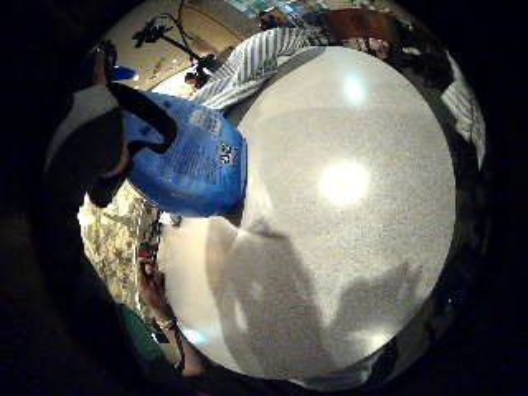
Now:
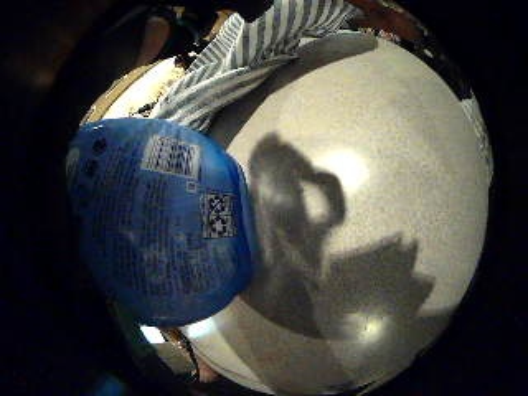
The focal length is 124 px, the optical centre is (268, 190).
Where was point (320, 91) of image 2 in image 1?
[281, 84]
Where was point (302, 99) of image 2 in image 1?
[273, 90]
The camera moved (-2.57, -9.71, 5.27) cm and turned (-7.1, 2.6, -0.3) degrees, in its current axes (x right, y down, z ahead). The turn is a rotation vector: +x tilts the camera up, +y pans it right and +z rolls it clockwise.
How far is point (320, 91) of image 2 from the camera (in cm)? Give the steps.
Match in image 1: (281, 84)
Lens distortion: too large to triangulate
Depth by eye ~ 7.4 cm
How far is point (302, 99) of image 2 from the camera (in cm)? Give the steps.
Match in image 1: (273, 90)
Lens distortion: too large to triangulate
Depth by eye ~ 8.2 cm
